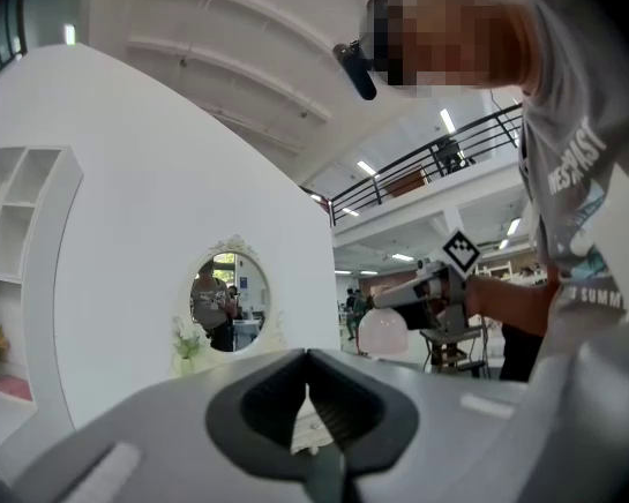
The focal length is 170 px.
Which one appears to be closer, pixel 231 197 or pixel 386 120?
pixel 231 197

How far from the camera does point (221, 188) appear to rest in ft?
3.21

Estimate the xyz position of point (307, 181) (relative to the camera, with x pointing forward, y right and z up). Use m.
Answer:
(4.867, -0.184, 2.034)

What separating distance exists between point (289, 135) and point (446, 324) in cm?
532.6

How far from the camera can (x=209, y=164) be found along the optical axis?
0.96m

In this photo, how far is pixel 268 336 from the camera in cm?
90.1

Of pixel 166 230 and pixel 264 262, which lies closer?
pixel 166 230

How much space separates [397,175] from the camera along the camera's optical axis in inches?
121.57

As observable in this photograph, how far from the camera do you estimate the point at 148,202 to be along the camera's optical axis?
0.68m

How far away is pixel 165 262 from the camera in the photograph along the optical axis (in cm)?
68.8

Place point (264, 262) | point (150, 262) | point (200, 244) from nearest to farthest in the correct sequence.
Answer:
point (150, 262), point (200, 244), point (264, 262)

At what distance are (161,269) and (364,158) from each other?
17.007 ft

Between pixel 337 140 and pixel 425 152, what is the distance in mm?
2080

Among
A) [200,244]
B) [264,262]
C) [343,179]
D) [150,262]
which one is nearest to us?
[150,262]

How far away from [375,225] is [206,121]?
9.328 feet

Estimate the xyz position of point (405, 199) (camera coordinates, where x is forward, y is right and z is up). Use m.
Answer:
(2.627, 1.481, 0.862)

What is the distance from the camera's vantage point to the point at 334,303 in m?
1.37

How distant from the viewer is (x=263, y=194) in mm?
1178

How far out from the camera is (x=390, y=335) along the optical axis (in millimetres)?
226

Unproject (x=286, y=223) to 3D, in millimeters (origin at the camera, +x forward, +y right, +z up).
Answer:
(1248, -201, 209)

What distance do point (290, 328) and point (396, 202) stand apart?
262.3cm

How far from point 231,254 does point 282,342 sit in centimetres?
60.0
